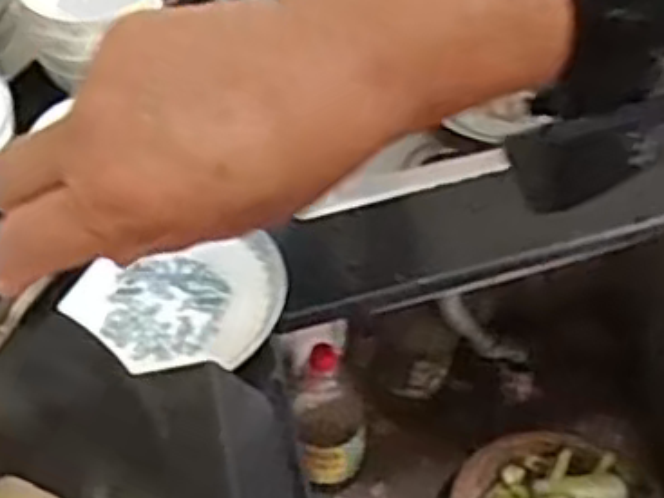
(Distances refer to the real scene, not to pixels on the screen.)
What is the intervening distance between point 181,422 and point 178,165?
32.8cm

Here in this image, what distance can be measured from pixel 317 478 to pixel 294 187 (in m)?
1.297

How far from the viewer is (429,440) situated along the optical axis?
1.702 metres

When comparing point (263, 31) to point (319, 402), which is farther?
point (319, 402)

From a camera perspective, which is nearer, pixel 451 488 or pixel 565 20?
pixel 565 20

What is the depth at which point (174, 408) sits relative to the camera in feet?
1.991

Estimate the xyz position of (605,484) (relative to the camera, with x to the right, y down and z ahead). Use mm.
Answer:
(378, 326, 1491)

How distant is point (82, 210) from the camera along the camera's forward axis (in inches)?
12.15

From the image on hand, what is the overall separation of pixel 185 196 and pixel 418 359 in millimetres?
1305

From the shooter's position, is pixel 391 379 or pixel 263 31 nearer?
pixel 263 31

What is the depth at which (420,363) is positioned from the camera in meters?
1.584

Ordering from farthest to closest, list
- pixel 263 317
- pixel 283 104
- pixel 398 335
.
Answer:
pixel 398 335
pixel 263 317
pixel 283 104

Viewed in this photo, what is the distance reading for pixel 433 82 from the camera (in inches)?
12.37

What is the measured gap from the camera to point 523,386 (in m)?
1.594

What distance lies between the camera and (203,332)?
74.4 centimetres

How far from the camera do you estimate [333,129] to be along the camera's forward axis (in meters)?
0.308

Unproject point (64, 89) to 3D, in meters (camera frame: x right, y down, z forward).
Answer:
(-0.229, -0.136, 0.904)

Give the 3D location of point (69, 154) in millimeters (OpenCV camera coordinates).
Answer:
(-78, -28, 314)

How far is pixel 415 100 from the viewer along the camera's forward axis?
31.5cm

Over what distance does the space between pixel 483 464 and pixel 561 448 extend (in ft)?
0.368

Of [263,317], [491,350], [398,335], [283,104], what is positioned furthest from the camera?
[398,335]

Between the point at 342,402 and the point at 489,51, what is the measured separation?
4.036 ft

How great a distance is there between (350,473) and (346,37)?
1.327 meters
